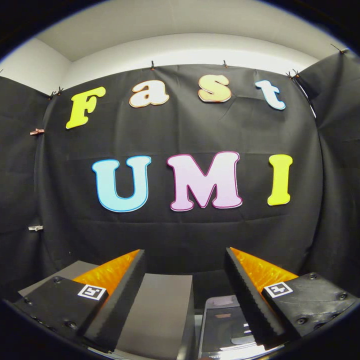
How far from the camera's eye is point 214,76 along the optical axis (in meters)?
0.843

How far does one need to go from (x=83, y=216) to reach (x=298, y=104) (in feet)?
5.408

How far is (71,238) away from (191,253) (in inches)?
30.26

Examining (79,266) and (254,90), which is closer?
(79,266)

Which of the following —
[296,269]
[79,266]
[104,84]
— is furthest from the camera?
[104,84]

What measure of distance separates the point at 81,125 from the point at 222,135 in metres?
0.858

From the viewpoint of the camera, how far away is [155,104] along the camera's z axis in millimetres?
845

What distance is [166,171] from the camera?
820 millimetres

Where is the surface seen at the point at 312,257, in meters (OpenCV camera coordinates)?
(0.871, 0.573, 0.686)

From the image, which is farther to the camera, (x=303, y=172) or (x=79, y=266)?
(x=303, y=172)

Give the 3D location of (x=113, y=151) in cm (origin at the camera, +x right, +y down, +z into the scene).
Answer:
(-36.3, -18.6, 83.6)

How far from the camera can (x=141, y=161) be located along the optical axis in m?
0.826

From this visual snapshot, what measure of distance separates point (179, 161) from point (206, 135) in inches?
8.39

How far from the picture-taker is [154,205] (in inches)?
31.91

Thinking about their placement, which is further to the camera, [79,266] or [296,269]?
[296,269]

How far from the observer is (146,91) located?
2.796ft

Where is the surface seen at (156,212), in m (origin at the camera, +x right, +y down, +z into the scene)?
(-0.118, 0.186, 0.808)

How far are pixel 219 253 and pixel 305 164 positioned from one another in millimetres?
792

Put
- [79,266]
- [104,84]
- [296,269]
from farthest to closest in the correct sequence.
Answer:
[104,84]
[296,269]
[79,266]

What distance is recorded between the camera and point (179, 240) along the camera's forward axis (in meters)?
0.789

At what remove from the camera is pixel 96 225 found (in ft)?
2.688

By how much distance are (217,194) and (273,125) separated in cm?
59.1

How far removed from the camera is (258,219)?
77.7 cm
